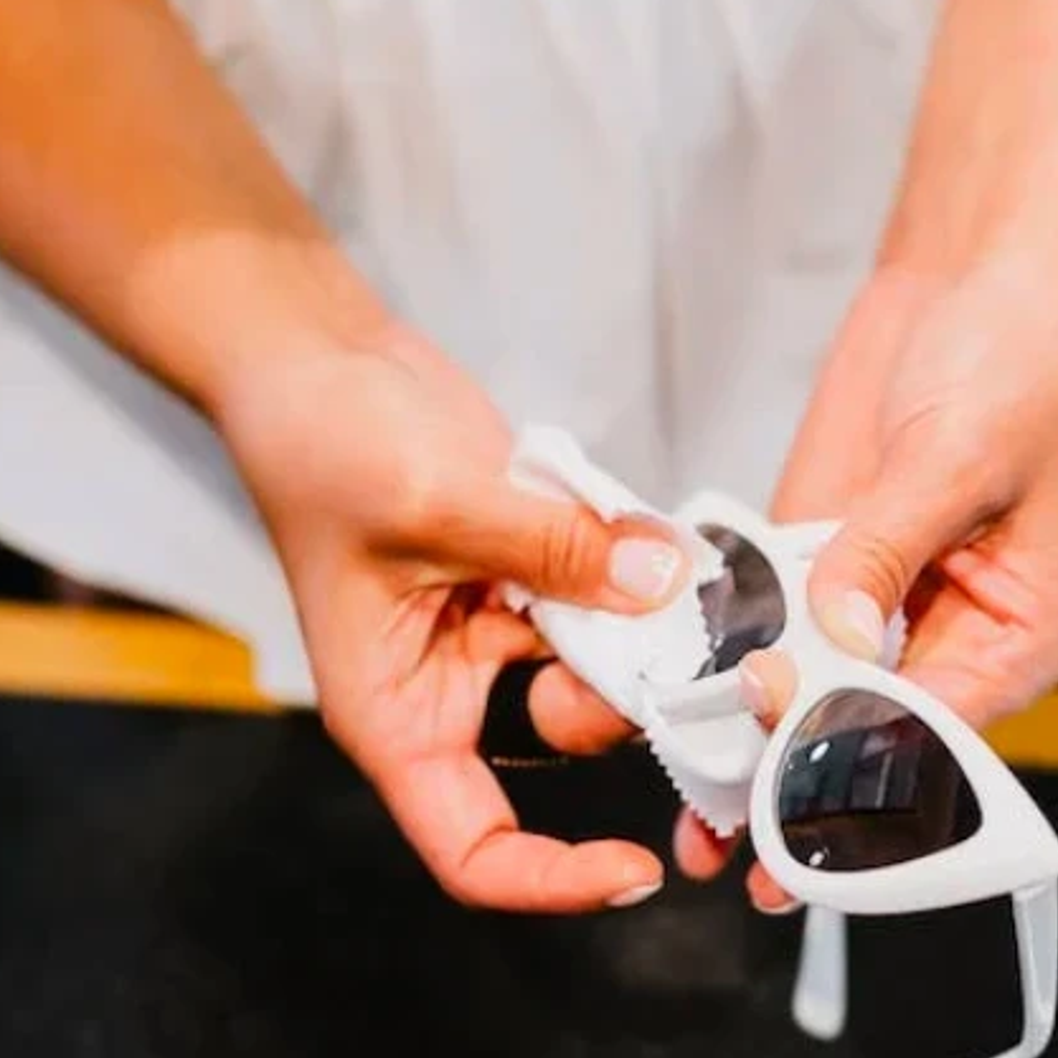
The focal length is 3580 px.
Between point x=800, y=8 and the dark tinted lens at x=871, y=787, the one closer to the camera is the dark tinted lens at x=871, y=787.
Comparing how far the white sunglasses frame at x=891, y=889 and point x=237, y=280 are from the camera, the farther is point x=237, y=280.
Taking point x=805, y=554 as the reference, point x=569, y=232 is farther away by 6.6 in.
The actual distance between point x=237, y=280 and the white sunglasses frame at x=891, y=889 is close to 11.8 in.
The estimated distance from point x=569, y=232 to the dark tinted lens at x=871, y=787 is 11.2 in.
